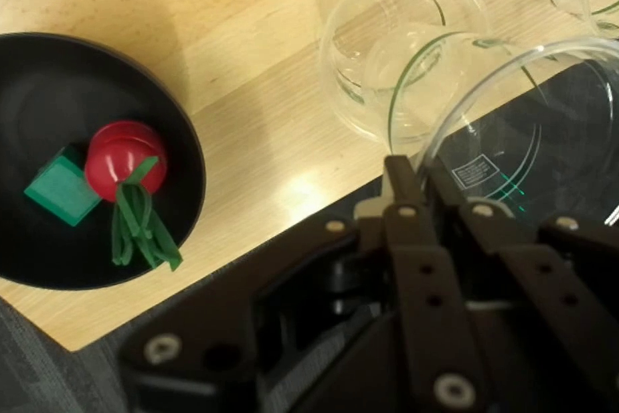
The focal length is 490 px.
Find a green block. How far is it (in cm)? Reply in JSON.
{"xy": [58, 189], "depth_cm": 34.7}
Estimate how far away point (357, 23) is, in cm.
36.3
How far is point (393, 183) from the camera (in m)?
0.145
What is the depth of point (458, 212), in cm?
12.7
